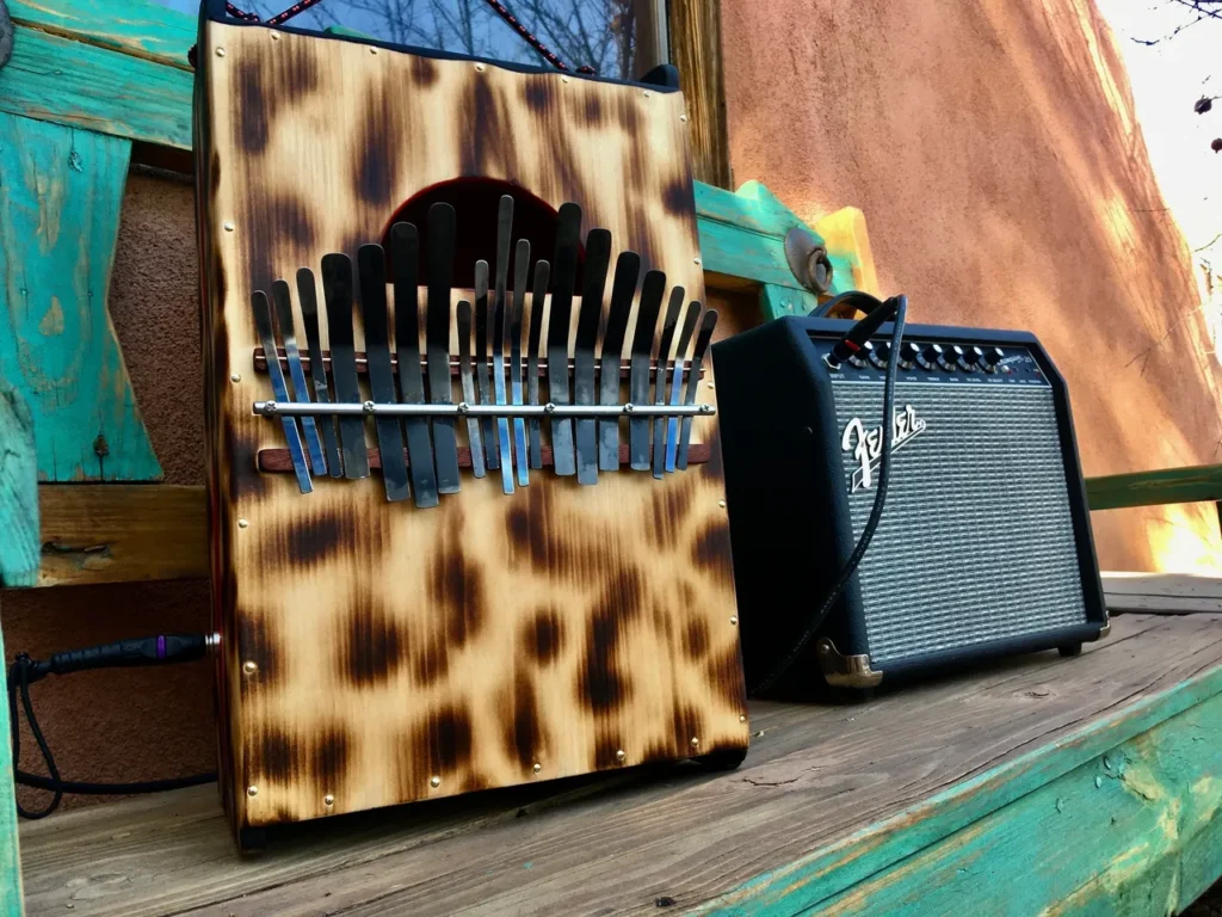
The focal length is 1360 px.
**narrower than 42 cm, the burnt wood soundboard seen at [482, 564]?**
Yes.

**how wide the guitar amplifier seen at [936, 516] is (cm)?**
From the image, the width of the guitar amplifier seen at [936, 516] is estimated at 33.6 cm.

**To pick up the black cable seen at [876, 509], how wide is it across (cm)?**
Side to side, the width of the black cable seen at [876, 509] is about 0.6 cm.

